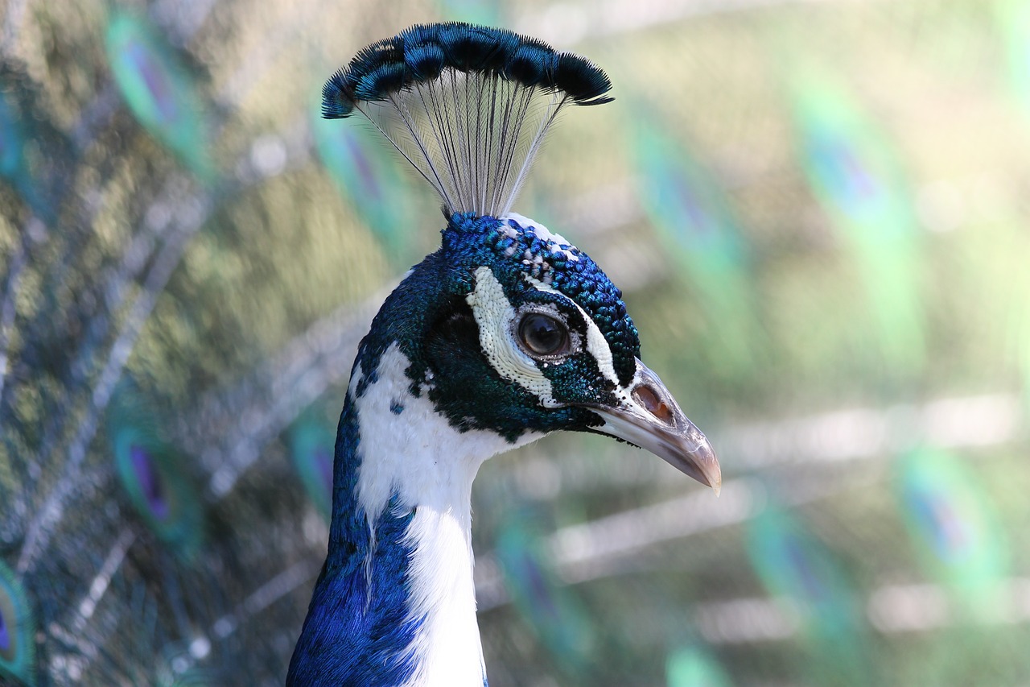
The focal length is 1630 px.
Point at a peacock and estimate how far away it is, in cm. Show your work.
Pixel: (467, 353)
Edges: (411, 683), (514, 33)
Size in pixels = sqrt((514 - 411)^2 + (683 - 33)^2) = 658 px
Actual size: about 21.0 cm
Depth = focal length * actual size / size in pixels = 1630 * 21.0 / 658 = 52.0 cm
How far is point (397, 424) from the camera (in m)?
0.520
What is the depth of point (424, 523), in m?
0.522
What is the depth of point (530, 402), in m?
0.519
